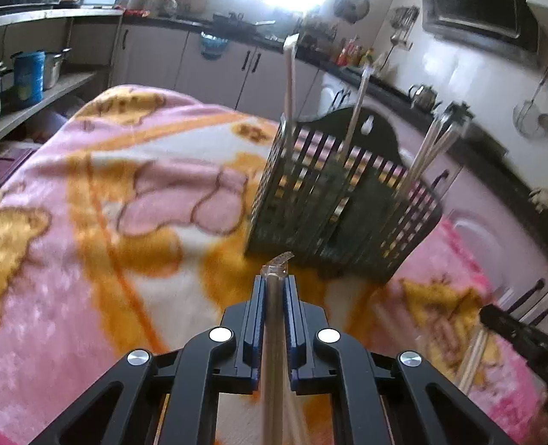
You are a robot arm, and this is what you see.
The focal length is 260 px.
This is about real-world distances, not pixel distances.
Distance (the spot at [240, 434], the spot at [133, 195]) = 9.8 inches
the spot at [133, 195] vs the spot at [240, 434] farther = The spot at [133, 195]
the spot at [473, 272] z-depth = 15.8 inches
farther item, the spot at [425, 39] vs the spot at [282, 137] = The spot at [425, 39]
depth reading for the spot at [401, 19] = 55.2 inches
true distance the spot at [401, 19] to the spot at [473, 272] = 79.8 inches
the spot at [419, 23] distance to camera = 49.4 inches
